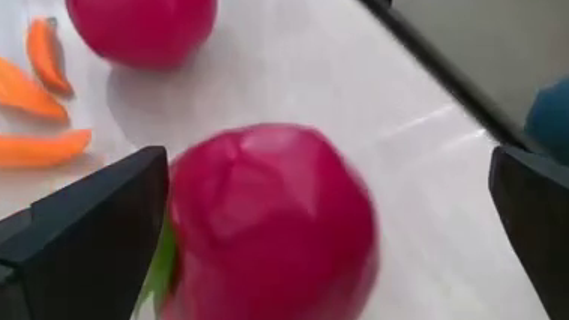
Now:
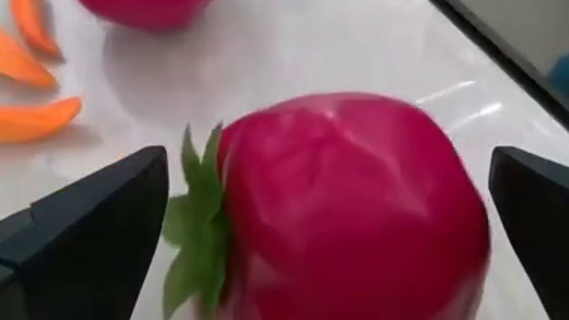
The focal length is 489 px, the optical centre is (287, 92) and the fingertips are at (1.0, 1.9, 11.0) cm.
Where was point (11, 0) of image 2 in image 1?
[28, 42]
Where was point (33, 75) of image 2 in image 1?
[48, 110]
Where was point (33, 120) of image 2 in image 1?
[48, 150]
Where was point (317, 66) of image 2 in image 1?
[297, 101]
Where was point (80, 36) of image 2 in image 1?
[89, 74]
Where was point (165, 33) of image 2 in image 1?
[162, 72]
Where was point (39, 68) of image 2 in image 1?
[53, 103]
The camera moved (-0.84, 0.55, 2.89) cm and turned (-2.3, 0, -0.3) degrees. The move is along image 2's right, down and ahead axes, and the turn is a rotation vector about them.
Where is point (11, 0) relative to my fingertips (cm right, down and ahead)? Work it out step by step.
Same point in image 1: (28, 42)
Lens distortion: small
With the camera's turn undone = (28, 42) rotated by (2.3, 0, 0.3) degrees = (27, 21)
Disparity in y = 21 − 0 = 21 px
Pixels from centre = 21 − 92 = -71 px
Depth = (focal length × move down − pixels from centre × move ahead) / disparity = (489 × 0.55 − (-71) × 2.89) / 21 = (268.95 − (-205.19)) / 21 = 474.14 / 21 = 22.6 cm
Right of the camera ≈ -12.9 cm
Down from the camera ≈ -4.3 cm
From the fingertips = (right, down, depth) − fingertips = (-12.9, -4.3, 22.6) − (1.0, 1.9, 11.0) = (-13.9, -6.2, 11.6) cm
Is that point where the fingertips would close? no
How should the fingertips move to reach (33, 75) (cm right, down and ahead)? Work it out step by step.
Same point in image 1: (48, 110)
Lens distortion: small
With the camera's turn undone = (48, 110) rotated by (2.3, 0, 0.3) degrees = (48, 89)
Disparity in x = 48 − 33 = 15 px
Pixels from centre = 48 − 287 = -239 px
Depth = (focal length × move right − pixels from centre × move ahead) / disparity = (489 × (-0.84) − (-239) × 2.89) / 15 = (-410.76 − (-690.71)) / 15 = 279.95 / 15 = 18.7 cm
Right of the camera = (x − centre x) × depth / focal length = (33 − 287) × 18.7 / 489 = -9.7 cm
Down from the camera = (y − centre y) × depth / focal length = (75 − 92) × 18.7 / 489 = -0.7 cm
From the fingertips = (right, down, depth) − fingertips = (-9.7, -0.7, 18.7) − (1.0, 1.9, 11.0) = (-10.7, -2.6, 7.7) cm
Is that point where the fingertips would close? no
